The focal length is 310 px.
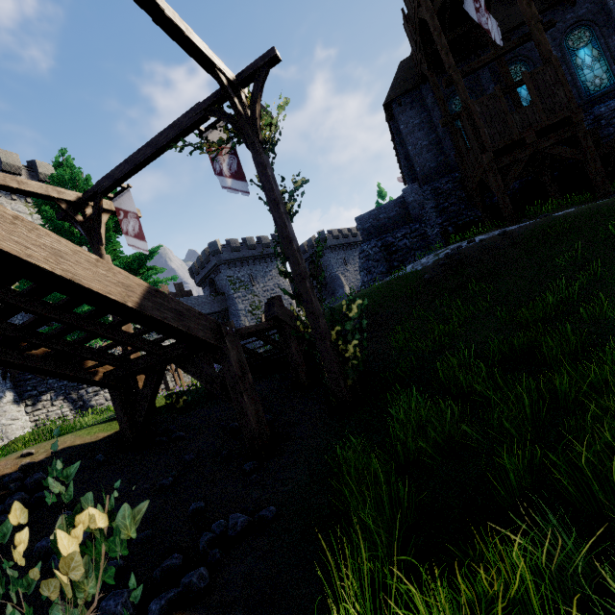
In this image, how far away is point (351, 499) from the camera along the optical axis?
3285 mm

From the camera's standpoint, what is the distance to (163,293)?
191 inches

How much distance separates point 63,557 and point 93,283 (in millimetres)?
3461

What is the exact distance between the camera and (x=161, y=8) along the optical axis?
16.0 ft

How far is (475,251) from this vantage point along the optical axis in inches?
397

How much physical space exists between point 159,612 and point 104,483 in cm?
373

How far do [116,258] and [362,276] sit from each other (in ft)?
43.6

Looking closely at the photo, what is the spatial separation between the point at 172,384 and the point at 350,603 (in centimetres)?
3643

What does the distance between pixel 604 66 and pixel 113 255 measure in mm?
25884

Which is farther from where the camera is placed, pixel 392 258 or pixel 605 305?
pixel 392 258

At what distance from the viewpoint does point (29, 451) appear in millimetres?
6551

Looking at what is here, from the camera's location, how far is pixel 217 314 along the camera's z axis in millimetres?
41250

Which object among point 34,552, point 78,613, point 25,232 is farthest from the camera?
point 34,552

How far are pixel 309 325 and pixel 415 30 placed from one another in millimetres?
17517

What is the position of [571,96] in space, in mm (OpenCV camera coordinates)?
(9543, -7631, 11125)

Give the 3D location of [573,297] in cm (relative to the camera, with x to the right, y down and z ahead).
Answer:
(579, -22, 670)

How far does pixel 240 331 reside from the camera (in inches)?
263

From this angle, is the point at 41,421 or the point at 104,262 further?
the point at 41,421

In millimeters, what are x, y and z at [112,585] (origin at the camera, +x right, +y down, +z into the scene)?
(-2054, 2937, 3246)

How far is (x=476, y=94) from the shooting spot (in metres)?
18.2

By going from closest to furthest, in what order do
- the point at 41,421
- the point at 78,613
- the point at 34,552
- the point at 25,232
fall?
the point at 78,613 → the point at 25,232 → the point at 34,552 → the point at 41,421

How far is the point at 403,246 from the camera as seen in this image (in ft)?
61.6

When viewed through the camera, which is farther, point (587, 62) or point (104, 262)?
point (587, 62)
